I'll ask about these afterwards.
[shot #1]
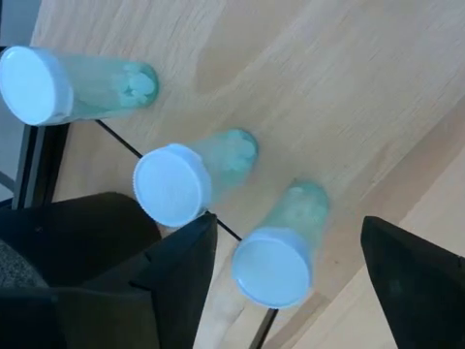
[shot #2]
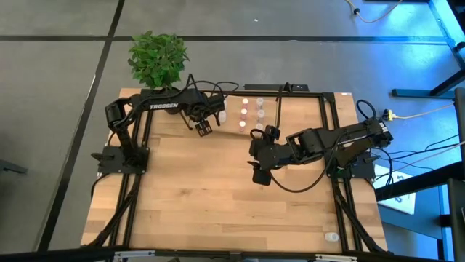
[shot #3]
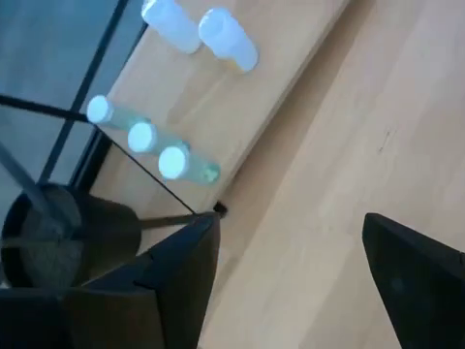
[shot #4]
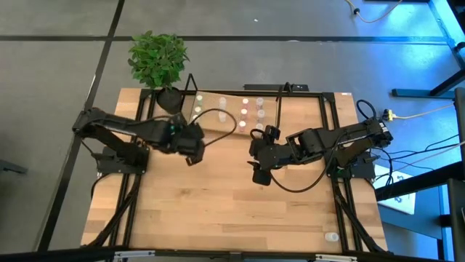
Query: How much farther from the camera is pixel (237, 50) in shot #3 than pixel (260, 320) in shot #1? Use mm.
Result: 37 mm
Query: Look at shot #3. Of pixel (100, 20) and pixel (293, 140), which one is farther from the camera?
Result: pixel (100, 20)
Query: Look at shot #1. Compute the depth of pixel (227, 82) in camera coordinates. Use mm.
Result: approx. 147 mm
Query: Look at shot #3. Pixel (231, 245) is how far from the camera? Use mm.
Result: approx. 344 mm
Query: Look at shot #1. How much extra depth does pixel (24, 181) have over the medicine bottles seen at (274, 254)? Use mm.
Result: approx. 169 mm
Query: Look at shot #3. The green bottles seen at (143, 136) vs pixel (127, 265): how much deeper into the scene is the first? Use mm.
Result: approx. 204 mm
